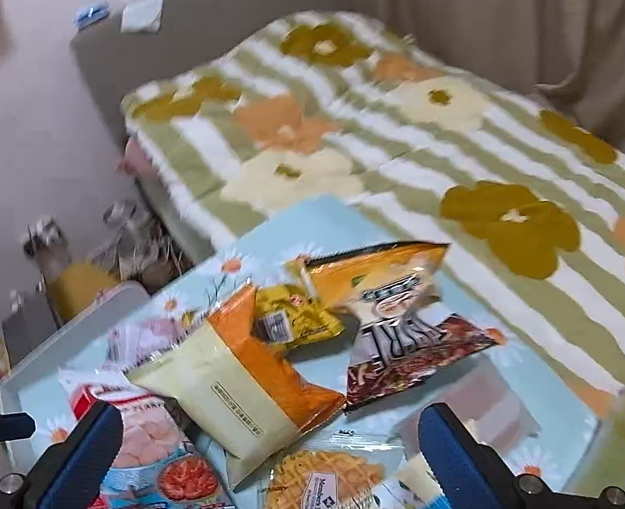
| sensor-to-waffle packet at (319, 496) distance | 19.2 cm |
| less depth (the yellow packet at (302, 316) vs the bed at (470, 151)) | The yellow packet |
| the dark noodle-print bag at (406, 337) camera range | 22.5 cm |
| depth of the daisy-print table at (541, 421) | 22.8 cm |
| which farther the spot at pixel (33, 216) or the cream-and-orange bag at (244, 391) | The spot at pixel (33, 216) |
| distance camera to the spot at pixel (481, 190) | 68.0 cm |
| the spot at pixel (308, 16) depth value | 119.5 cm |
